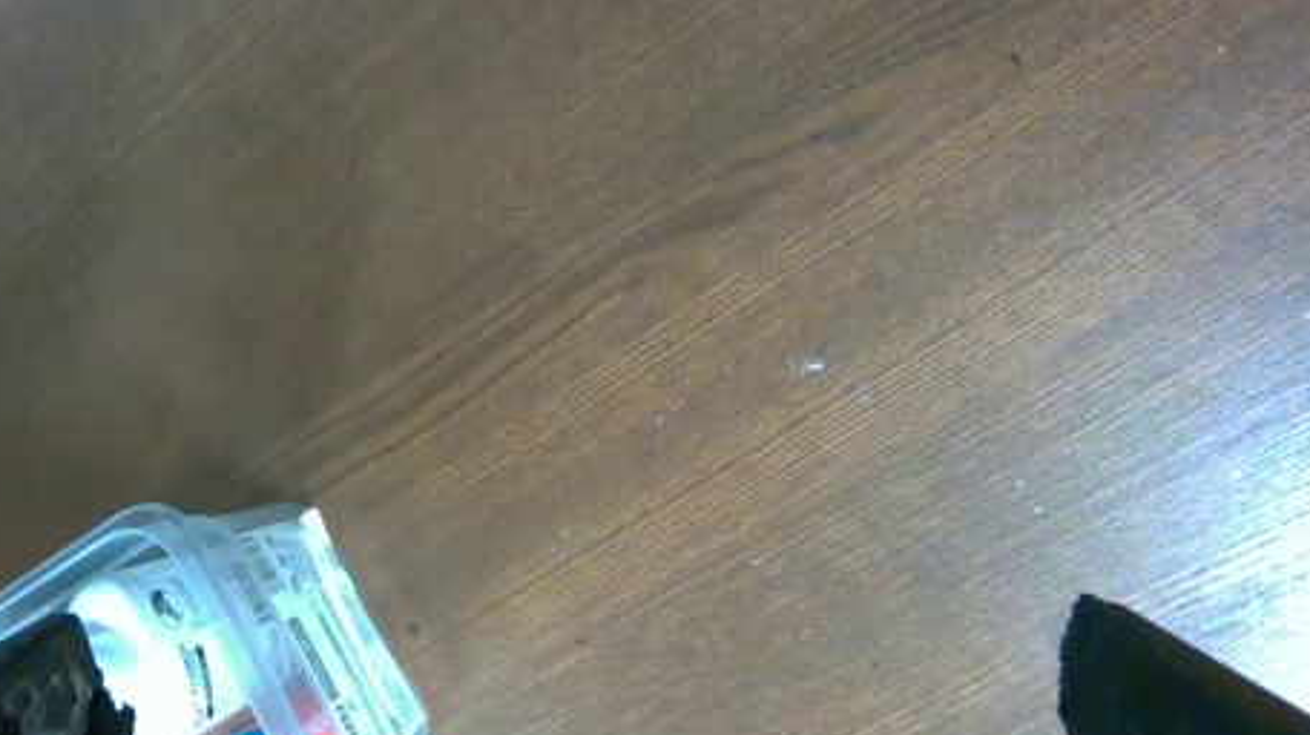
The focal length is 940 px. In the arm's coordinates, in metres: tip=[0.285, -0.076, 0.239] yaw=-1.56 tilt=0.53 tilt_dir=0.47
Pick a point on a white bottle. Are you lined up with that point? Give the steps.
White bottle: pixel (139, 607)
Going straight down, the gripper lands at: (721, 454)
Error right in the image ≈ -0.172 m
Error up in the image ≈ -0.045 m
Image right, in the arm's axes = (cos(yaw), sin(yaw)) = (cos(-1.56), sin(-1.56)) = (0.011, -1.000)
Image up, in the arm's axes = (-sin(yaw), cos(yaw)) = (1.000, 0.011)
Move = error right · image right + error up · image up = -0.172 · (0.011, -1.000) + (-0.045) · (1.000, 0.011) = (-0.047, 0.172) m
Goal = tip + move = (0.285, -0.076) + (-0.047, 0.172) = (0.238, 0.096) m
Length of the move = √((-0.047)² + 0.172²) = 0.178 m
Lined up (within 0.02 m)? 0.178 ≥ 0.02, so no
